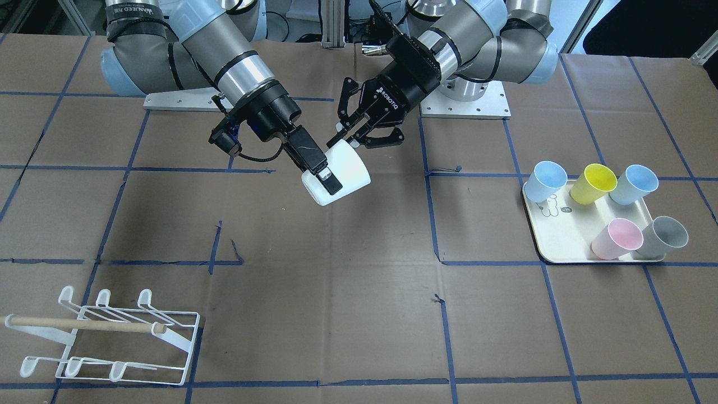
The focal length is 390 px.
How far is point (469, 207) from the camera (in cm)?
94.0
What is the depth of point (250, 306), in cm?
80.1
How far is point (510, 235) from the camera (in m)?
0.909
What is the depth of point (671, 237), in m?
0.873
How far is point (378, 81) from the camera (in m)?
0.594
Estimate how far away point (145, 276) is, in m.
0.824
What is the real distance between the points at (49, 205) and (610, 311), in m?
1.264
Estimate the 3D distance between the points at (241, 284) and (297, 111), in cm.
43.2
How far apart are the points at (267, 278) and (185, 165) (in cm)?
36.8
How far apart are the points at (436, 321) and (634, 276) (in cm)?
46.4
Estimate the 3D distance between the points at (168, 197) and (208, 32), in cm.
50.7
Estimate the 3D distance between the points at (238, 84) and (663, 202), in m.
1.037
